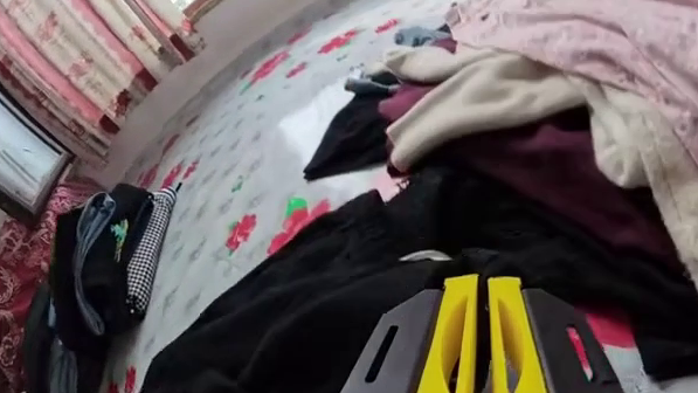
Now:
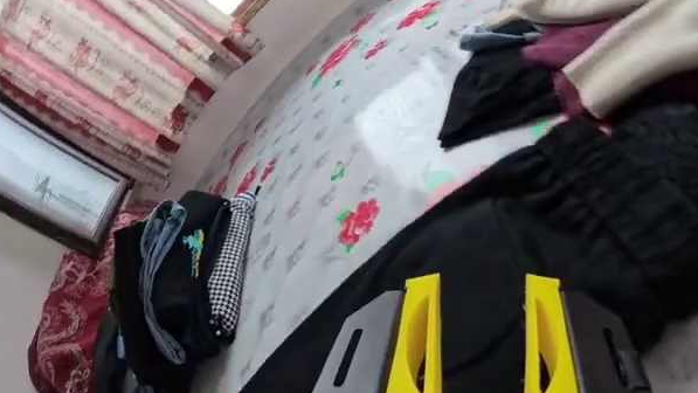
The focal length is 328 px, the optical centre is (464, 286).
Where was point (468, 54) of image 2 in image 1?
[350, 95]
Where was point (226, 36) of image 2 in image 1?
[174, 33]
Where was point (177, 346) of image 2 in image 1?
[98, 320]
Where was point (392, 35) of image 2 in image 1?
[312, 58]
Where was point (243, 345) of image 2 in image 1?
[150, 324]
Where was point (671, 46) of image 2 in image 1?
[450, 117]
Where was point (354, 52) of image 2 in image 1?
[281, 67]
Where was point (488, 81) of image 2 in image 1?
[350, 125]
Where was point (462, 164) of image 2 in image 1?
[314, 197]
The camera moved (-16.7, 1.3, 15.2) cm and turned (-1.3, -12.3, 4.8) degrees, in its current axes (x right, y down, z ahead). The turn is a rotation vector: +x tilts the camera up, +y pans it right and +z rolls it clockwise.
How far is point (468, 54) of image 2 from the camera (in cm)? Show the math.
Match in image 1: (350, 95)
Lens distortion: too large to triangulate
Depth ≈ 58.2 cm
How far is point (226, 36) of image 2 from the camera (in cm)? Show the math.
Match in image 1: (174, 33)
Lens distortion: too large to triangulate
Depth ≈ 101.5 cm
